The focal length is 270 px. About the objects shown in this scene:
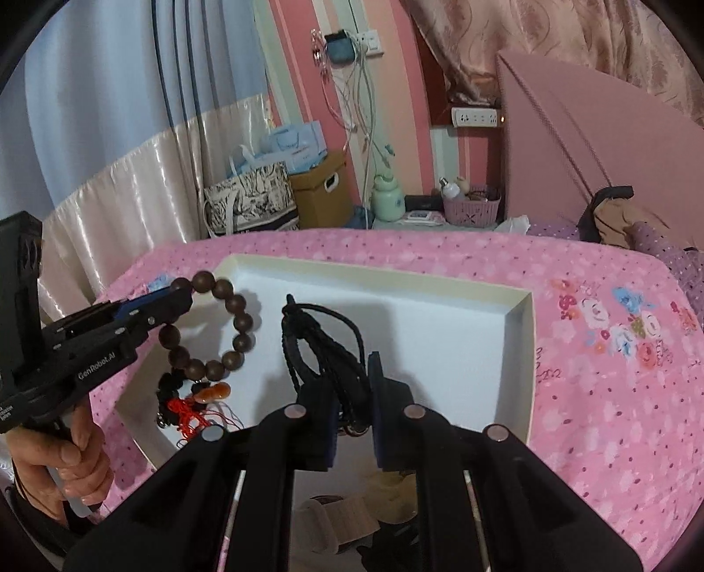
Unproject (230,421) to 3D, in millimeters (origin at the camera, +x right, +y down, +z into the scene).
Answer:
(-101, 109, 189)

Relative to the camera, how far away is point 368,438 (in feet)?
0.54

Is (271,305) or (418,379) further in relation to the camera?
(271,305)

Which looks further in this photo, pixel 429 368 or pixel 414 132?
pixel 414 132

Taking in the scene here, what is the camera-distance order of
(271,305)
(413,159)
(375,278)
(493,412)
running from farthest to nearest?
(413,159)
(271,305)
(375,278)
(493,412)

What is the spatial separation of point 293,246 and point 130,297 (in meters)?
0.31

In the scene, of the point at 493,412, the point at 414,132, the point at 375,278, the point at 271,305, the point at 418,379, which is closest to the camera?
the point at 493,412

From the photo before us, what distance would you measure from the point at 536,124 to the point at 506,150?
13.0 centimetres

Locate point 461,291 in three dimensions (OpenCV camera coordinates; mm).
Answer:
(90, 2, 213)

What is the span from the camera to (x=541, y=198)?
2.063 ft

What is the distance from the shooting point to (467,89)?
23.66 inches

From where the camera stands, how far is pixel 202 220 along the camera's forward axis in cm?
63.5

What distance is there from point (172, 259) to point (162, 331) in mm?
329

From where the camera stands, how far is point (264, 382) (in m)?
0.21

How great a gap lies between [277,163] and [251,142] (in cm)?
36.0

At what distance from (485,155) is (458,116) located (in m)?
0.17

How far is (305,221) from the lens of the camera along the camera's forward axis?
792mm

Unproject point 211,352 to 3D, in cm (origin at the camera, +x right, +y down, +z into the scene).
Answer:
(-14.4, 6.5, 24.6)

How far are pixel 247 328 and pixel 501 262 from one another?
25.4cm

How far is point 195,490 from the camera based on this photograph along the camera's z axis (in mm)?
41

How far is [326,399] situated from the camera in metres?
0.09

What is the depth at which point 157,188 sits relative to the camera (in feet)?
1.53

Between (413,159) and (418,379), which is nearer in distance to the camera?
(418,379)
